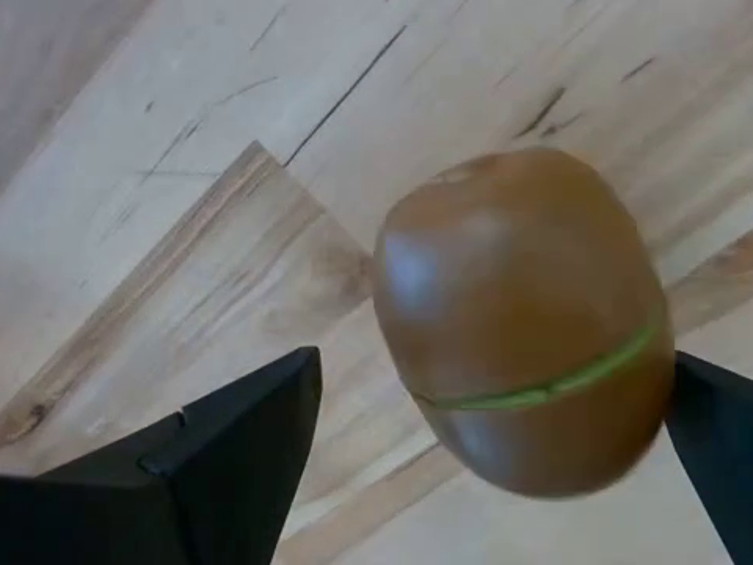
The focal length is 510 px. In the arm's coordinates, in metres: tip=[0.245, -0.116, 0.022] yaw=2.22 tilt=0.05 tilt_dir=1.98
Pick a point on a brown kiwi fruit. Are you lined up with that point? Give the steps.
Brown kiwi fruit: pixel (523, 320)
Spot straight below the gripper: (486, 376)
Error right in the picture ≈ 0.003 m
Error up in the picture ≈ 0.022 m
Picture right, in the arm's axes = (cos(yaw), sin(yaw)) = (cos(2.22), sin(2.22)) = (-0.605, 0.797)
Picture up, in the arm's axes = (-sin(yaw), cos(yaw)) = (-0.797, -0.605)
Move = error right × picture right + error up × picture up = 0.003 × (-0.605, 0.797) + 0.022 × (-0.797, -0.605) = (-0.019, -0.011) m
Target = tip + move = (0.245, -0.116) + (-0.019, -0.011) = (0.226, -0.127) m
Distance to move = √((-0.019)² + (-0.011)²) = 0.022 m
Lined up (within 0.02 m)? 0.022 ≥ 0.02, so no
